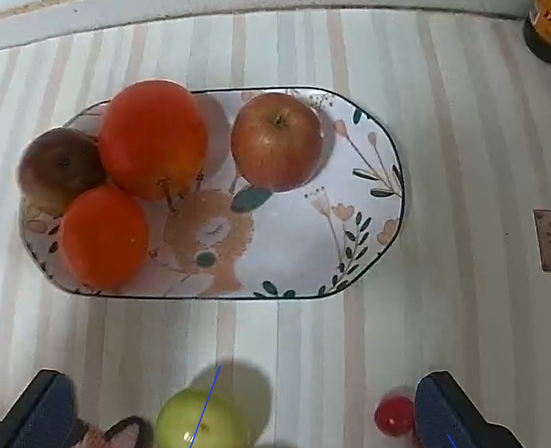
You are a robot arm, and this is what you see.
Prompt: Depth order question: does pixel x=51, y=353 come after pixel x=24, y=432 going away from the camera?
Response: yes

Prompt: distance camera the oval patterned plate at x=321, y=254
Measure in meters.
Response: 0.314

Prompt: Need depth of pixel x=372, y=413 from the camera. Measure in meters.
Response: 0.283

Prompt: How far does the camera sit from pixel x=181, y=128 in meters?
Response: 0.287

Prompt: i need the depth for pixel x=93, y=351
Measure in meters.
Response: 0.308

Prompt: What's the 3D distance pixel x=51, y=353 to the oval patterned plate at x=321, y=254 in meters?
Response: 0.207

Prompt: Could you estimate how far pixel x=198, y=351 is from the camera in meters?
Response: 0.305

